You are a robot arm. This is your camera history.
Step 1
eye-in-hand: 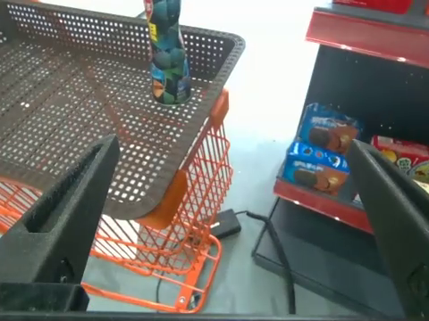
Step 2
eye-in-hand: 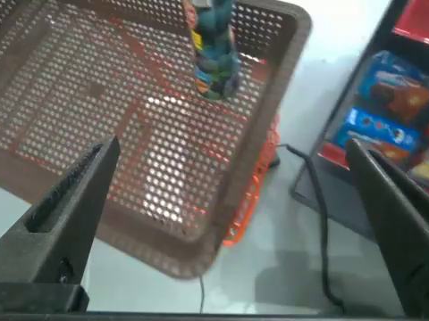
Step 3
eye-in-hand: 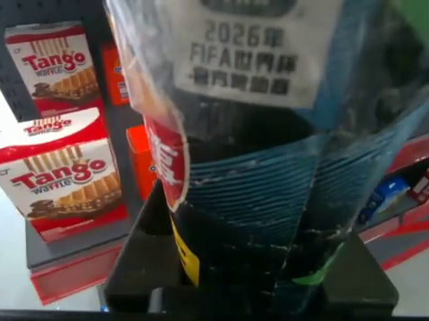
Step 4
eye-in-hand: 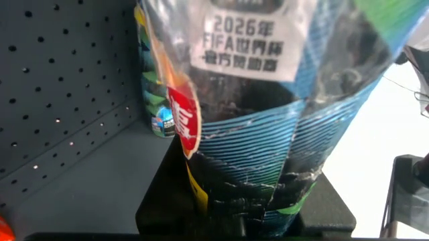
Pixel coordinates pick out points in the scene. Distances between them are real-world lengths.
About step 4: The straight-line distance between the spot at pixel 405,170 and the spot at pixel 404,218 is 93 millimeters.
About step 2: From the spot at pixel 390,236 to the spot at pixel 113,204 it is 317 millimeters.
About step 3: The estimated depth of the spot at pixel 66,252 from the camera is 285 millimeters.
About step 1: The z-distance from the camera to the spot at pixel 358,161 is 116 millimeters.
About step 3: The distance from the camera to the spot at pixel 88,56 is 361 millimeters.
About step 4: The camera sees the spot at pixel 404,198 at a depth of 360 millimeters.
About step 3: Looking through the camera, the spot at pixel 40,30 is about 340 millimeters away.
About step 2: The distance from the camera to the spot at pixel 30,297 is 61 millimeters.
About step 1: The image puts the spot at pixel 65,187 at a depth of 94 millimeters.
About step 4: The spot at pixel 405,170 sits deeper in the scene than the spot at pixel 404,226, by 56 millimeters.
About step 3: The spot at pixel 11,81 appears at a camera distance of 375 millimeters.
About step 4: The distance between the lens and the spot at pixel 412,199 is 359 millimeters.
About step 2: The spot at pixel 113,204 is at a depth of 354 millimeters.
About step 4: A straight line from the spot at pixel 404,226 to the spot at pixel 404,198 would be 48 millimeters long.
